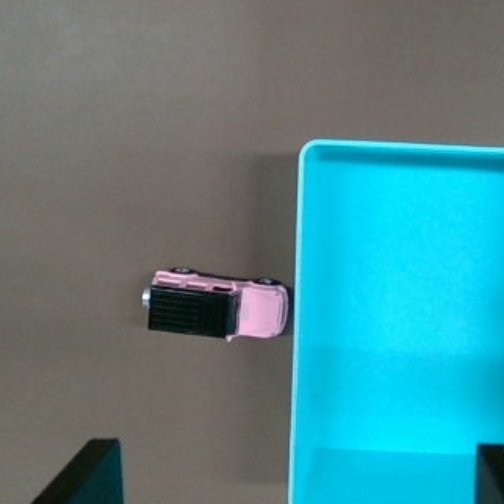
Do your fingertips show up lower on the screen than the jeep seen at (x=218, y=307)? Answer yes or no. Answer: Yes.
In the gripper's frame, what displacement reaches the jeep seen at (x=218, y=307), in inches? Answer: Go 3.7 in to the left, 1.7 in down and 14.4 in forward.
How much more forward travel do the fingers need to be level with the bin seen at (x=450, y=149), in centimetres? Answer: That'd be 28.6 cm.
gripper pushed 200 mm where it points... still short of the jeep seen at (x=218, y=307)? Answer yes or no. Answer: yes
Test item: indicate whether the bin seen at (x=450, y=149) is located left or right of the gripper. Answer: Right, judging by the image.
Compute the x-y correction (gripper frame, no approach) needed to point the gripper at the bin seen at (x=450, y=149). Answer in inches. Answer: In the tool frame, pointing the fingers straight at the bin seen at (x=450, y=149) calls for a shift of 3.6 in to the right and 3.6 in up.
